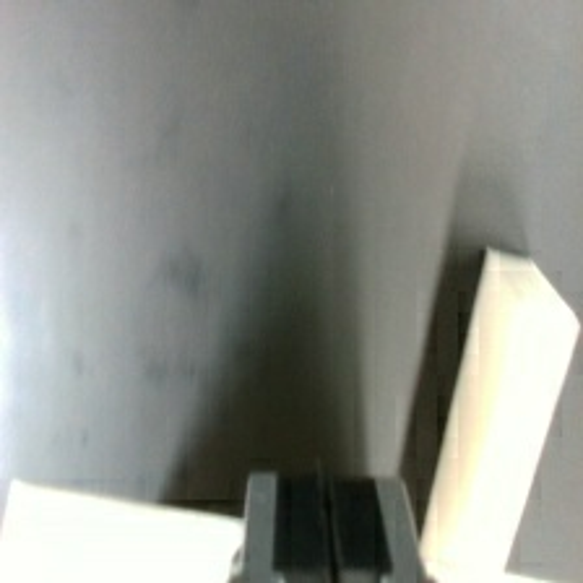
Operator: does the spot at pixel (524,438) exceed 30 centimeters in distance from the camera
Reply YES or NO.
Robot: NO
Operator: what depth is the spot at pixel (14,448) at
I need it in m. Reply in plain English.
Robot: From where the picture was taken, the spot at pixel (14,448) is about 0.185 meters away.
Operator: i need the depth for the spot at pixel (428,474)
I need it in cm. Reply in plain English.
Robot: The camera sees the spot at pixel (428,474) at a depth of 19.8 centimeters.
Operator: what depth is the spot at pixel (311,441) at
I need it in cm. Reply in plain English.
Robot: The spot at pixel (311,441) is at a depth of 19.0 centimeters.
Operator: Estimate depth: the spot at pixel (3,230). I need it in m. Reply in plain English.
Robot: The camera sees the spot at pixel (3,230) at a depth of 0.159 meters.
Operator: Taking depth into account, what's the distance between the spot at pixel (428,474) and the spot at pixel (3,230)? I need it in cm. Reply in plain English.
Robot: The spot at pixel (428,474) and the spot at pixel (3,230) are 19.2 centimeters apart.
